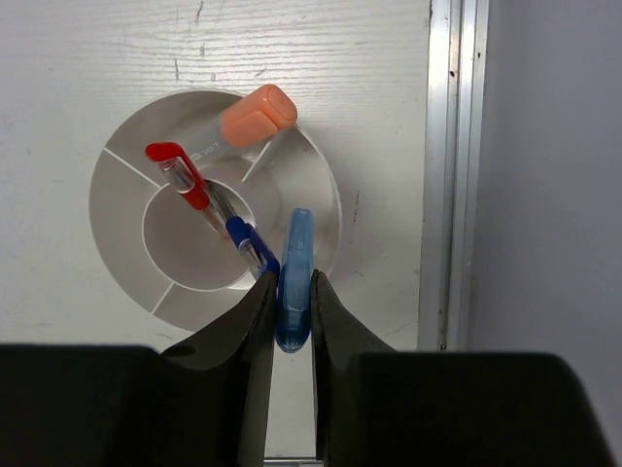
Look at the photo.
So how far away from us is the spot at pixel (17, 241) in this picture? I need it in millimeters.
329 millimeters

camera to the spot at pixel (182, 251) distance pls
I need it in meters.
0.222 meters

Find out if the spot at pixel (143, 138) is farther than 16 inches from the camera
No

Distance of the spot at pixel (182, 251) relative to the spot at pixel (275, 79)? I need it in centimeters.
15.0 centimeters

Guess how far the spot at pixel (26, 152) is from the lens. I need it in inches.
12.1 inches

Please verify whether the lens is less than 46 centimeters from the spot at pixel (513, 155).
Yes

